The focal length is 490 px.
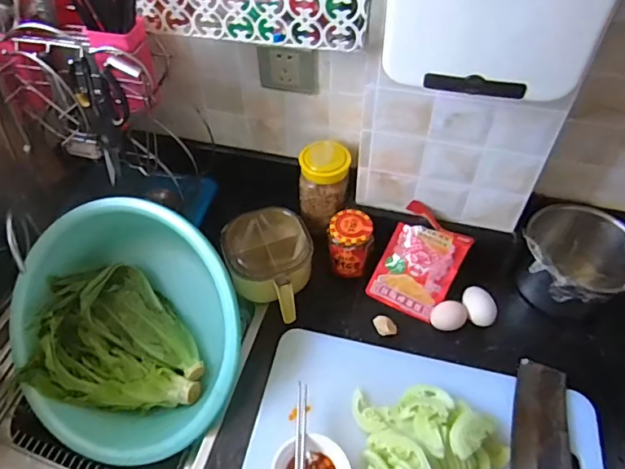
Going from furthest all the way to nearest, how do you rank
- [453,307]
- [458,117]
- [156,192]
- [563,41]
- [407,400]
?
[156,192] → [453,307] → [407,400] → [458,117] → [563,41]

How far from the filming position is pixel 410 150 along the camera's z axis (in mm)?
707

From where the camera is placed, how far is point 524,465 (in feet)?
2.18

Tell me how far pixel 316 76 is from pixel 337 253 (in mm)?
281

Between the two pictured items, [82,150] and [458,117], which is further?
[82,150]

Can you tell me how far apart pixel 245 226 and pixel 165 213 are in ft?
0.60

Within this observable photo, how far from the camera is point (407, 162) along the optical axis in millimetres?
729

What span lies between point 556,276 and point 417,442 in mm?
308

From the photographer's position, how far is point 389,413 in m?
0.70

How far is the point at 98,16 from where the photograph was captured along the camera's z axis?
1.928 feet

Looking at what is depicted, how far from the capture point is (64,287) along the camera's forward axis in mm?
792

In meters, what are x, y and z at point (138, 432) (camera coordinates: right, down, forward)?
(-0.271, 0.305, 0.760)

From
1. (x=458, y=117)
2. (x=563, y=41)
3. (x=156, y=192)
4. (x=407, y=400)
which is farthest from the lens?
(x=156, y=192)

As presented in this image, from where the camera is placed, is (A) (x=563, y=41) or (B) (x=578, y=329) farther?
(B) (x=578, y=329)

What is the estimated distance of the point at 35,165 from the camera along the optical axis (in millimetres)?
799

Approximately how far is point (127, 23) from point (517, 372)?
0.70m

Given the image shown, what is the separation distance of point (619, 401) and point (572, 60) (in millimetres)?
505

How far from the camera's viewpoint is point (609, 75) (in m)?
0.68

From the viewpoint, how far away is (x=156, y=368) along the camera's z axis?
767mm

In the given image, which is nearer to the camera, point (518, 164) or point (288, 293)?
point (518, 164)

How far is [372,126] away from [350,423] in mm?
414

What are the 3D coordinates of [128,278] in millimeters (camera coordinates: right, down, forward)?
(-310, 73, 808)

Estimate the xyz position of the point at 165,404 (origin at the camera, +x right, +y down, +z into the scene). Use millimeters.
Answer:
(-236, 269, 786)
